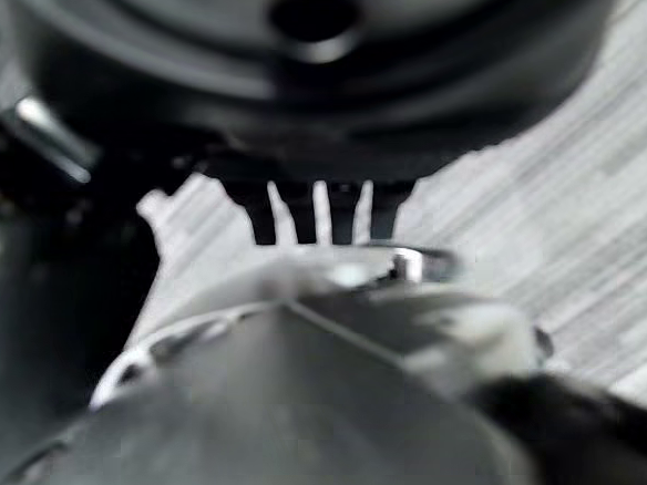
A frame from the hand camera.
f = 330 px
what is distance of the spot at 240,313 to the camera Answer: The spot at 240,313 sits about 119 millimeters away.
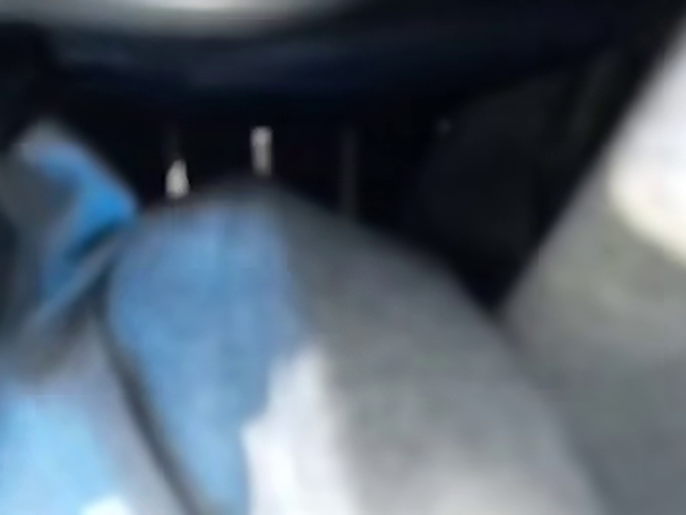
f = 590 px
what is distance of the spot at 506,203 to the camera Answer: The spot at 506,203 sits about 95 millimeters away.
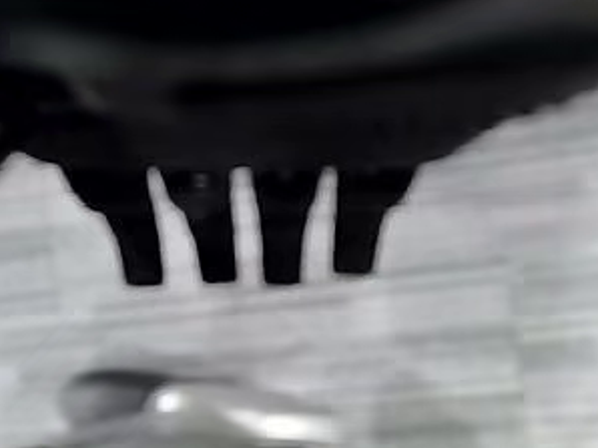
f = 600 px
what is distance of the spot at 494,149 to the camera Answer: The spot at 494,149 sits about 587 millimeters away.
